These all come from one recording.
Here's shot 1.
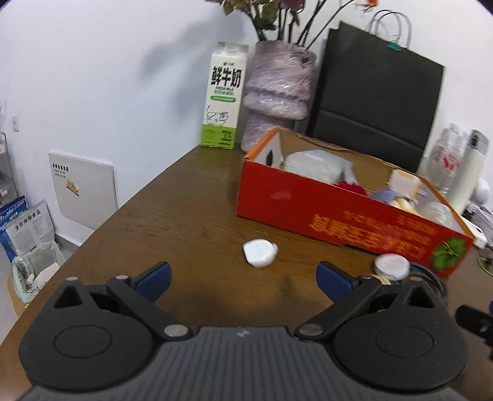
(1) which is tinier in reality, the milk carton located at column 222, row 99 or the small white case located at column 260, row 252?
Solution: small white case
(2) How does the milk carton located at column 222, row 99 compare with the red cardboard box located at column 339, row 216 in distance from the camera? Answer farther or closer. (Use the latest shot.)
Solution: farther
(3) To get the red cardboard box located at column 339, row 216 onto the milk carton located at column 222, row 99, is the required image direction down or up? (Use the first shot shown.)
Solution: up
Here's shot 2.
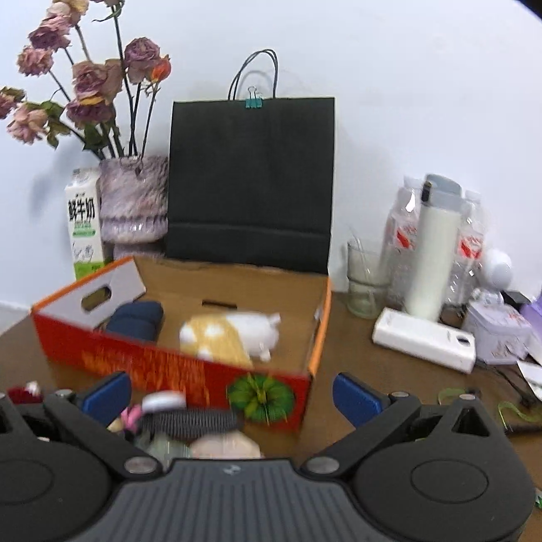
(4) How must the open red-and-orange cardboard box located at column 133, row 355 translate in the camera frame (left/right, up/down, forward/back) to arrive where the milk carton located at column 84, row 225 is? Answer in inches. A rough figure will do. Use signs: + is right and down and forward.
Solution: [-8, -8, +10]
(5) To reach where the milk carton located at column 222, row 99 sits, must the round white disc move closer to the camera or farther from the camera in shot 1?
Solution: farther
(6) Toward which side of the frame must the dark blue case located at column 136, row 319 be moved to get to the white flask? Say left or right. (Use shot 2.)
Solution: right
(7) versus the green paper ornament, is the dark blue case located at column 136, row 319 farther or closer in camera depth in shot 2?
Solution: farther
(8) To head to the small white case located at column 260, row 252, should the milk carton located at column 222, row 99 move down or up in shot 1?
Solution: down
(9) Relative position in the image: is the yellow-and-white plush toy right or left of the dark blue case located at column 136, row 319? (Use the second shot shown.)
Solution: right
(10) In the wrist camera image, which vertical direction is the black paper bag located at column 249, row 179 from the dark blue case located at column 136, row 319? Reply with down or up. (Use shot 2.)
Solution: up
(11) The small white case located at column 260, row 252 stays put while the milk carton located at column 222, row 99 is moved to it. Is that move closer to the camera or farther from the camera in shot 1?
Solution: closer
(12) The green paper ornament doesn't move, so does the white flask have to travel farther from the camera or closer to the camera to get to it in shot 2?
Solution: closer
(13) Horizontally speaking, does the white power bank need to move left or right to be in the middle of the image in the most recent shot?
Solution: left
